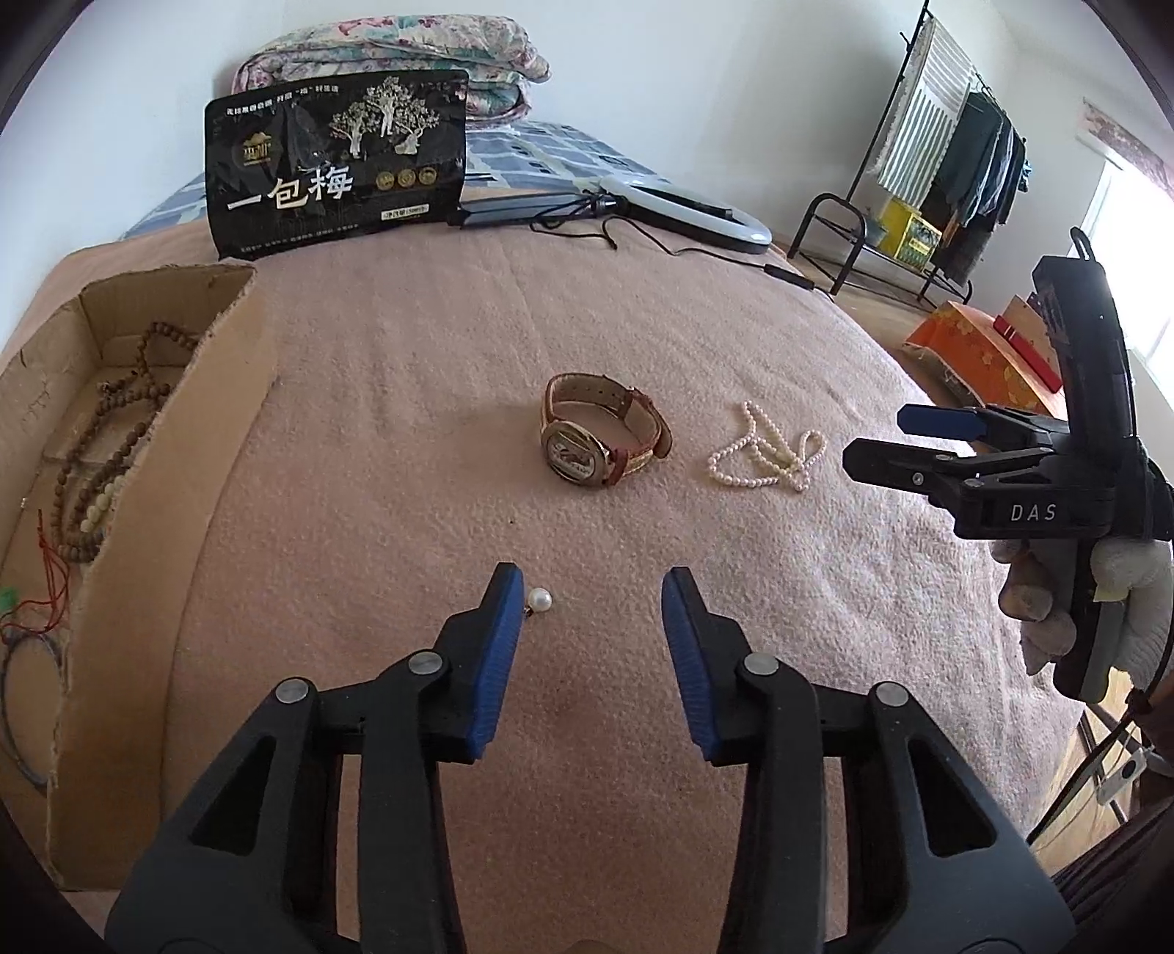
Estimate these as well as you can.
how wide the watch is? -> 6.0 centimetres
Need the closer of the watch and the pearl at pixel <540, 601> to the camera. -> the pearl
